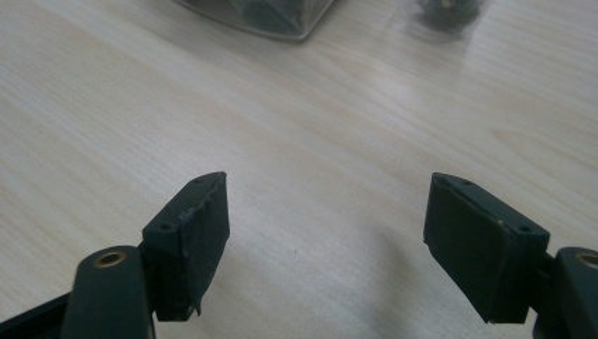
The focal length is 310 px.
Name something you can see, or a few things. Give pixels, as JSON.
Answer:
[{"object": "cup", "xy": [449, 7]}]

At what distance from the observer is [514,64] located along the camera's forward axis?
0.176 metres

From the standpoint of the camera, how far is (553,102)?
16.2cm

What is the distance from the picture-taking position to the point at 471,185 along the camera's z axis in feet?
0.270

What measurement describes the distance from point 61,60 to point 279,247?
0.153 meters

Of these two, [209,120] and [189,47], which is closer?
[209,120]

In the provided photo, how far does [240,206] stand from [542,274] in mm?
95

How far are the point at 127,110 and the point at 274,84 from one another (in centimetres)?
7.2

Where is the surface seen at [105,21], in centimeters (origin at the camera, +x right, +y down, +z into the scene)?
(-11.2, -8.5, 17.6)

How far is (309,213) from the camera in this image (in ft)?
0.403

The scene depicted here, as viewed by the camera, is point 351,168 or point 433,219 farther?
point 351,168

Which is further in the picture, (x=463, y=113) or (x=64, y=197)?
(x=463, y=113)

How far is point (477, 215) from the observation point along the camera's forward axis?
72 mm

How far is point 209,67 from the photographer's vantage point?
16.1 cm

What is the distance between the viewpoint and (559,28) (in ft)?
0.642

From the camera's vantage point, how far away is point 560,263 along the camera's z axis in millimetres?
60

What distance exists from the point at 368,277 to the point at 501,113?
0.113m

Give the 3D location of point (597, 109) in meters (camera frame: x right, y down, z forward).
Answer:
(0.157, -0.031, 0.161)
